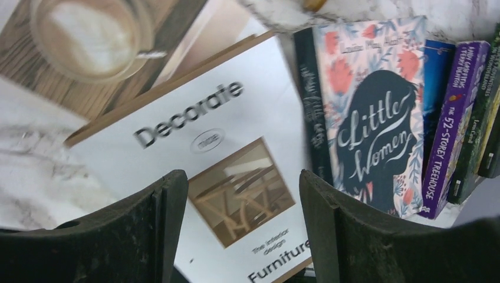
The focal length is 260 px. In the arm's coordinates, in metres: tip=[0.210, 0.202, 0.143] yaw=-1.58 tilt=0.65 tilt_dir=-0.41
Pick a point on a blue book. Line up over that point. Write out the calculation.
Blue book: at (440, 50)
Spot straight below the gripper: (225, 149)
Gap right in the picture ~ 0.240 m
Gap up in the picture ~ 0.077 m
Picture right, in the arm's axes = (cos(yaw), sin(yaw)) = (cos(-1.58), sin(-1.58)) = (-0.009, -1.000)
Picture up, in the arm's axes = (-sin(yaw), cos(yaw)) = (1.000, -0.009)
Move = gap right * picture right + gap up * picture up = 0.240 * (-0.009, -1.000) + 0.077 * (1.000, -0.009) = (0.075, -0.241) m
Target = tip + move = (0.210, 0.202) + (0.075, -0.241) = (0.285, -0.039) m
Length of the move = sqrt(0.075**2 + (-0.241)**2) = 0.252 m
Lined up to begin with (within 0.02 m)? 0.252 >= 0.02, so no
